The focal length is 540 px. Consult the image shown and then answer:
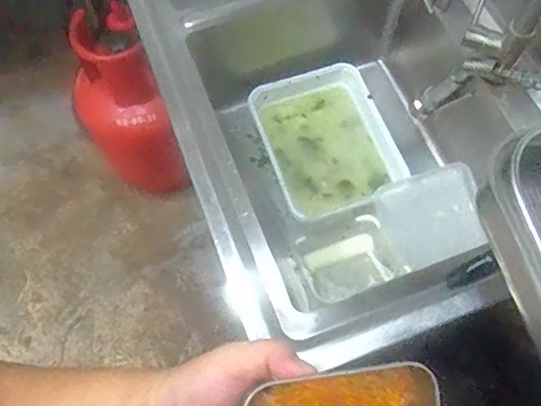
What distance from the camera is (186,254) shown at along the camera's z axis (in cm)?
148.8

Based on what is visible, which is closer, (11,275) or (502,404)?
(502,404)

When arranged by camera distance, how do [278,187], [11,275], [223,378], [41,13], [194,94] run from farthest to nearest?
[41,13] → [11,275] → [278,187] → [194,94] → [223,378]

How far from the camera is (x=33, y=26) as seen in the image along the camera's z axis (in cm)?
166.6

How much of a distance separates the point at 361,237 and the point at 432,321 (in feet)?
1.004

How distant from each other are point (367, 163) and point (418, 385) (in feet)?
2.205

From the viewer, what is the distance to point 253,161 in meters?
1.045

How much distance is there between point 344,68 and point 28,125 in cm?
110.8

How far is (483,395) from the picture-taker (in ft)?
3.641

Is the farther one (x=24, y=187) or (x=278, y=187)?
(x=24, y=187)

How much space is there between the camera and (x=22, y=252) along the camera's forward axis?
1.518m

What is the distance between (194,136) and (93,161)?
90.1 centimetres

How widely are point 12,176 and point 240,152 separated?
91.5 cm

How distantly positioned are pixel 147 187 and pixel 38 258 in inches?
14.09

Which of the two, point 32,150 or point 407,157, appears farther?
point 32,150

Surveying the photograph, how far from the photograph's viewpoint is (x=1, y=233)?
1.541 meters

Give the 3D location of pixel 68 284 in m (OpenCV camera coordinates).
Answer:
(-0.553, 0.222, 1.475)

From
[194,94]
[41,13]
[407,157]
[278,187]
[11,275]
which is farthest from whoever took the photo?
[41,13]

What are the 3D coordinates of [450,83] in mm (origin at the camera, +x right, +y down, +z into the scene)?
(298, -197, 890)

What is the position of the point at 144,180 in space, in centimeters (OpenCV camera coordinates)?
(-36.5, -6.4, 156.2)

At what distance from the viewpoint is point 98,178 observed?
1585mm

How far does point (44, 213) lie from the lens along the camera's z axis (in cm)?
156.7

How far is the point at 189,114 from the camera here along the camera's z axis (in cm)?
80.6
